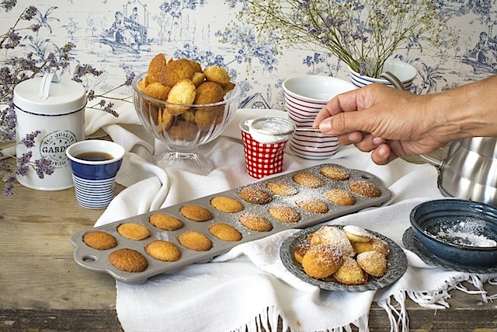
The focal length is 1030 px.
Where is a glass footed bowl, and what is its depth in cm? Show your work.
Position in the image: (184, 127)
Endpoints: (140, 119), (220, 133)
Size in the image = sqrt((220 - 140)**2 + (133 - 119)**2) = 81 px
Physical size ~ 11.3 cm
Depth = focal length * physical size / size in the image = 1030 * 11.3 / 81 = 143.7 cm
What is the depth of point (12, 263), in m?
1.24
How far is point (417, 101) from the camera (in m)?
1.36
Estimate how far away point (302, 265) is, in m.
1.23
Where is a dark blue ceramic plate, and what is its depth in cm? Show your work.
Position in the image: (332, 284)
Endpoints: (279, 256), (404, 271)
Size in the image = sqrt((404 - 279)**2 + (271 - 256)**2) = 126 px
Physical size ~ 14.9 cm
Depth = focal length * physical size / size in the image = 1030 * 14.9 / 126 = 121.8 cm
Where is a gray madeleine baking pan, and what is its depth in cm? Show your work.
Position in the image: (231, 219)
Endpoints: (78, 261), (380, 182)
Size in the image = sqrt((380 - 78)**2 + (261 - 182)**2) = 312 px
Physical size ~ 38.4 cm
Depth = focal length * physical size / size in the image = 1030 * 38.4 / 312 = 126.8 cm
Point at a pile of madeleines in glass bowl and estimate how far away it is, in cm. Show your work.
Position in the image: (185, 109)
Endpoints: (177, 59), (196, 172)
Size in the image = sqrt((196 - 177)**2 + (172 - 59)**2) = 115 px
Physical size ~ 15.7 cm
Depth = focal length * physical size / size in the image = 1030 * 15.7 / 115 = 140.6 cm
